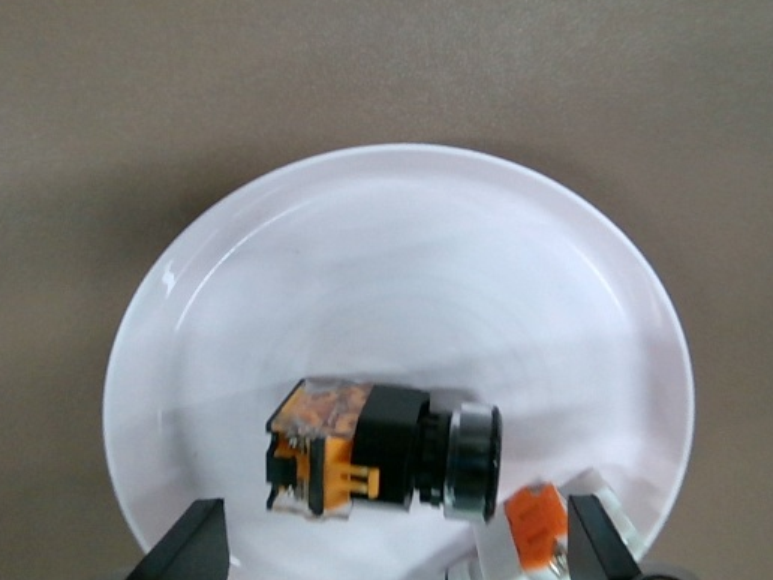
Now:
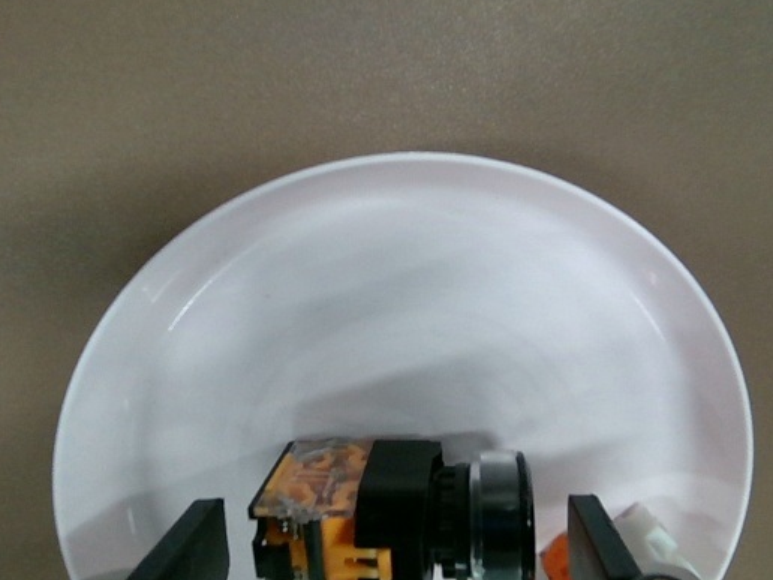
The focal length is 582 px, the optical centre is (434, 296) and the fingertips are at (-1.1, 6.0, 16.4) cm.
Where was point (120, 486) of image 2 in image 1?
[158, 401]
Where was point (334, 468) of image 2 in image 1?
[338, 402]
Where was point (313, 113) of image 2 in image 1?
[354, 101]
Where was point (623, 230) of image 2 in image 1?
[604, 230]
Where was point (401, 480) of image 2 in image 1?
[394, 417]
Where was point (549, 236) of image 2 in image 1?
[540, 227]
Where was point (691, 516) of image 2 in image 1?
[635, 482]
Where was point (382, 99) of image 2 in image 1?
[413, 97]
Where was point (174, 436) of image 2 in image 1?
[205, 366]
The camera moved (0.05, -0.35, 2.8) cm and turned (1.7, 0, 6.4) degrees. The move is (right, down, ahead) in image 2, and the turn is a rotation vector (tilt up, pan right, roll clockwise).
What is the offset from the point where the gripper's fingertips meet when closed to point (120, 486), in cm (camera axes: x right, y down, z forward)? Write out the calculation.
Match in image 1: (158, 401)
Lens distortion: small
Corrected for the turn = (158, 401) rotated by (-1.7, 0, -6.4) degrees = (171, 449)
Parallax in x = 171 - 120 = 51 px
Pixels from centre = 171 - 434 = -263 px
Depth = (focal length * move right - pixels from centre * move ahead) / parallax = (582 * 0.05 - (-263) * 2.8) / 51 = (29.1 - (-736.4)) / 51 = 765.5 / 51 = 15.0 cm
Right of the camera = (x - centre x) * depth / focal length = (120 - 434) * 15.0 / 582 = -8.1 cm
Down from the camera = (y - centre y) * depth / focal length = (486 - 296) * 15.0 / 582 = 4.9 cm
Offset = (right, down, depth) - fingertips = (-8.1, 4.9, 15.0) - (-1.1, 6.0, 16.4) = (-7.0, -1.1, -1.4) cm
Would closing now pinch that exact spot? no
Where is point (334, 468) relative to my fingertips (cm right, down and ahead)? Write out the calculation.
Match in image 1: (338, 402)
Lens distortion: small
Corrected for the turn = (338, 402) rotated by (-1.7, 0, -6.4) degrees = (351, 430)
Parallax in y = 430 - 468 = -38 px
Pixels from centre = 430 - 296 = 134 px
Depth = (focal length * move down - pixels from centre * move ahead) / parallax = (582 * (-0.35) - 134 * 2.8) / (-38) = (-203.7 - 375.2) / (-38) = -578.9 / (-38) = 15.2 cm
Right of the camera = (x - centre x) * depth / focal length = (334 - 434) * 15.2 / 582 = -2.6 cm
Down from the camera = (y - centre y) * depth / focal length = (468 - 296) * 15.2 / 582 = 4.5 cm
Offset = (right, down, depth) - fingertips = (-2.6, 4.5, 15.2) - (-1.1, 6.0, 16.4) = (-1.5, -1.5, -1.2) cm
Would closing now pinch that exact spot? maybe
